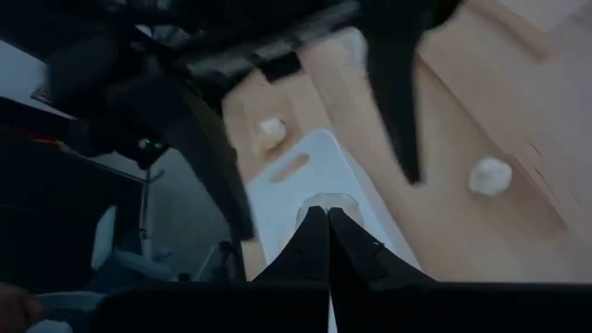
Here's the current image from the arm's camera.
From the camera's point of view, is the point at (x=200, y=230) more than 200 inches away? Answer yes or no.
No
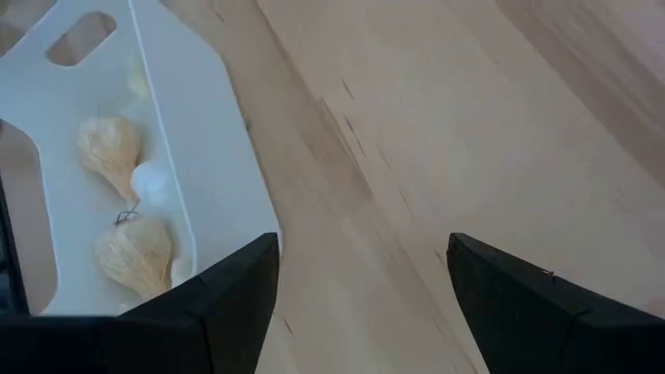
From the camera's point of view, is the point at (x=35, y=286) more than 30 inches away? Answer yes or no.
No
